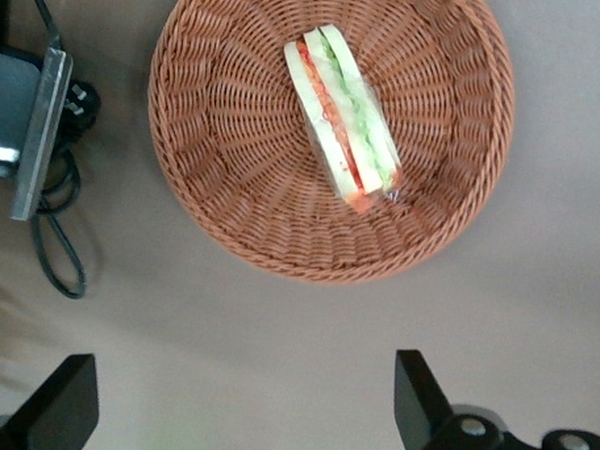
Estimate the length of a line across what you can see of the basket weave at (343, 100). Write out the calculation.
Physical size ~ 29.2 cm
Edges: (149, 100), (512, 100)
Size in the image = 512 - 149 = 363 px
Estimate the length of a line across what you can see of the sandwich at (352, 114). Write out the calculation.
Physical size ~ 5.2 cm
Edges: (312, 131), (377, 104)
Size in the image = sqrt((377 - 312)**2 + (131 - 104)**2) = 70 px
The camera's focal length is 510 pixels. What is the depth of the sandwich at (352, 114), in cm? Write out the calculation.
Distance = focal length * physical size / size in the image = 510 * 5.2 / 70 = 37.9 cm
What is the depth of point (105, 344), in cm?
57.0
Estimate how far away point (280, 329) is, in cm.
54.4
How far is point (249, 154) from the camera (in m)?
0.473
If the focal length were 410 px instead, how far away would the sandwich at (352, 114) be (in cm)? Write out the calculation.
Distance = focal length * physical size / size in the image = 410 * 5.2 / 70 = 30.5 cm
